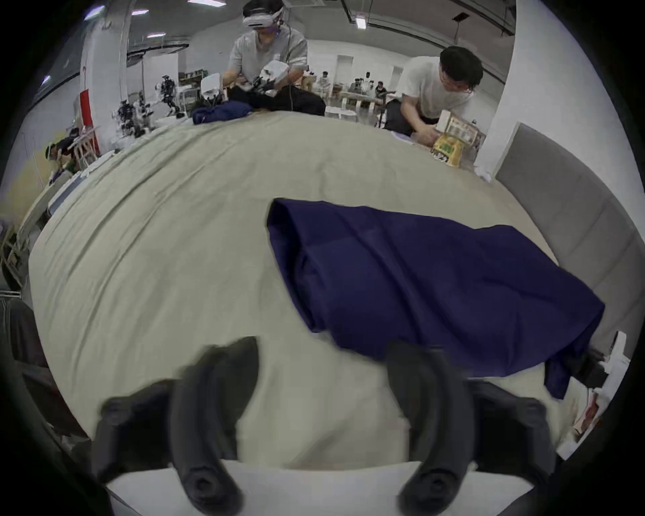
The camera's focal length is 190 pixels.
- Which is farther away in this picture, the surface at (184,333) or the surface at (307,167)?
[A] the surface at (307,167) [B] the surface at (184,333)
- A
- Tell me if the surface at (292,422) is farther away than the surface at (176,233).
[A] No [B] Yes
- A
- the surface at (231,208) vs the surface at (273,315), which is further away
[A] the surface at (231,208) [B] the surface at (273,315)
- A
